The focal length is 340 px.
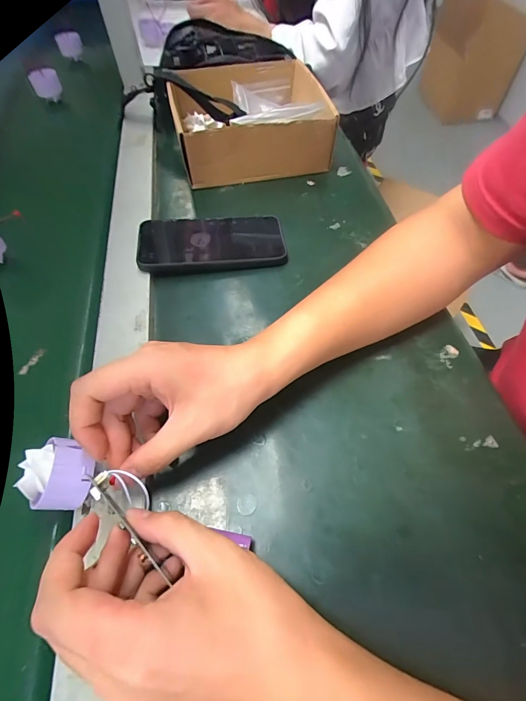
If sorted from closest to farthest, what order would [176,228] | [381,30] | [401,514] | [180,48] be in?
[401,514]
[176,228]
[180,48]
[381,30]

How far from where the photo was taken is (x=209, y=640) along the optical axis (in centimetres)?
15.1

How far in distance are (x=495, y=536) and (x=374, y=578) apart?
0.092 m

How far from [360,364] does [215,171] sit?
0.316 m

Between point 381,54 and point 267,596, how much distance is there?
3.214 ft

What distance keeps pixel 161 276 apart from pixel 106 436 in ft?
0.660

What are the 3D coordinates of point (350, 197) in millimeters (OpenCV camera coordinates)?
(115, -202, 449)

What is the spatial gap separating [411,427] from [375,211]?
28.1 cm

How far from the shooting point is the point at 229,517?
0.243 m

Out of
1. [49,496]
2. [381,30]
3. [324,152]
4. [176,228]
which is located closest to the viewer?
[49,496]

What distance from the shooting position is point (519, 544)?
0.767 ft

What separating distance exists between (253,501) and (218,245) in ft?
0.874

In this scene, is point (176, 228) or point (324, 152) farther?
point (324, 152)

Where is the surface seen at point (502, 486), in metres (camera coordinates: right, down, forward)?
(0.179, 0.102, 0.256)

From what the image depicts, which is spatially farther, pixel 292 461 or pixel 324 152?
pixel 324 152

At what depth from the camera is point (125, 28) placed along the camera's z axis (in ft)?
1.730

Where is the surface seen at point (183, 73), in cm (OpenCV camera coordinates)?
(-11.2, -38.9, 47.9)

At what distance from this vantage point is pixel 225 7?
643 mm

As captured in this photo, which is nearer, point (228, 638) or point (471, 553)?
point (228, 638)

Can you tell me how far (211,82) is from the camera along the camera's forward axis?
1.652 feet

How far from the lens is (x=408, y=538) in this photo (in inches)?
9.29

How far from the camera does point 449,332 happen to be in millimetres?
333

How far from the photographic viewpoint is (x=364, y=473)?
262 millimetres
